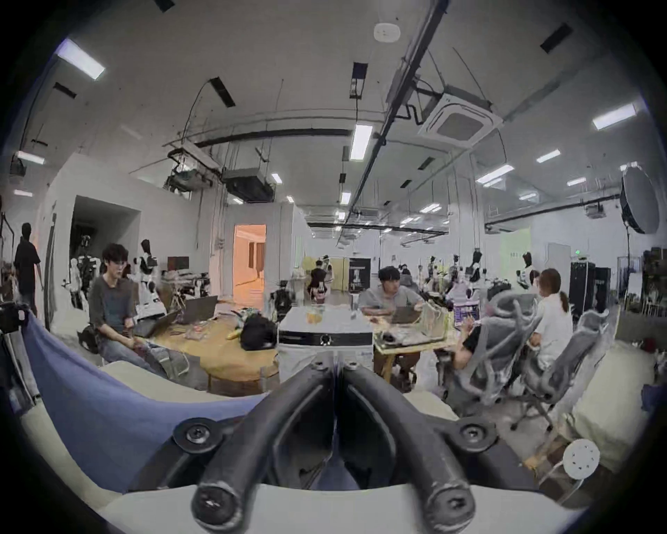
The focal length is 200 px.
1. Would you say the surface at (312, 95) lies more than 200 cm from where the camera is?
yes
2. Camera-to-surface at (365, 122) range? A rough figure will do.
261 cm
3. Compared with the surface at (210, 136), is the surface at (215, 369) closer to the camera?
yes
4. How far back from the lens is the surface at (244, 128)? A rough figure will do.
444 cm
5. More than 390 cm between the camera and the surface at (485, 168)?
yes
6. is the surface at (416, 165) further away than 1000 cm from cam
no
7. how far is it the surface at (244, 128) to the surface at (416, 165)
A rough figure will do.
632 cm
